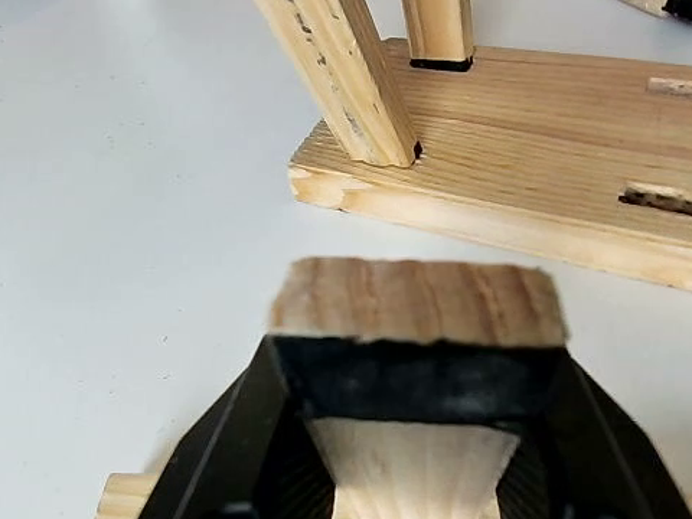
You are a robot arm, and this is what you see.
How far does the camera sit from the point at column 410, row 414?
roughly 5.9 cm

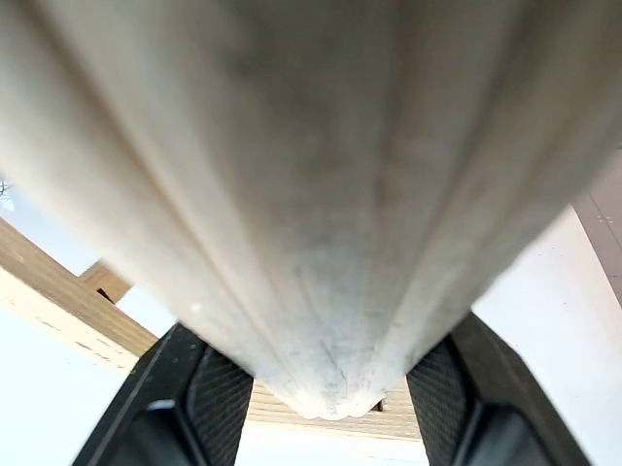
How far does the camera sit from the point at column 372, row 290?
roughly 5.4 cm

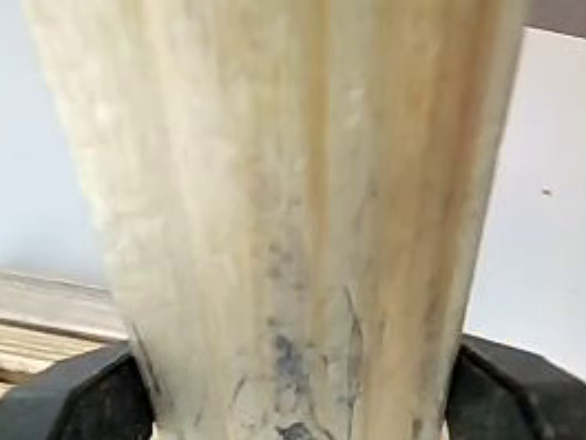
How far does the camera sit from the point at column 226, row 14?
roughly 5.7 cm

